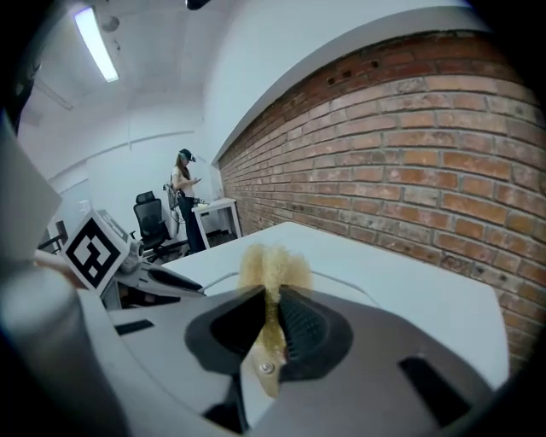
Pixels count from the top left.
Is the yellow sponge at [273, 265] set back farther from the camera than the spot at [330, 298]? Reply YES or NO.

YES

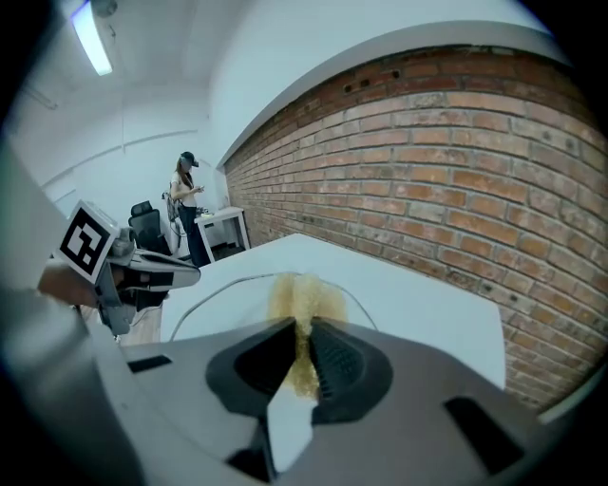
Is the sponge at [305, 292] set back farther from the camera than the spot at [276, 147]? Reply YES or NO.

NO

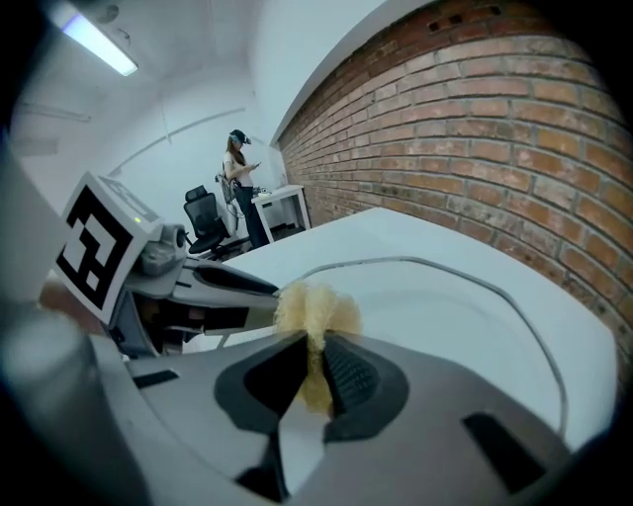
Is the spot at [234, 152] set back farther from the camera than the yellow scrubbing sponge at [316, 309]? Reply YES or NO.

YES

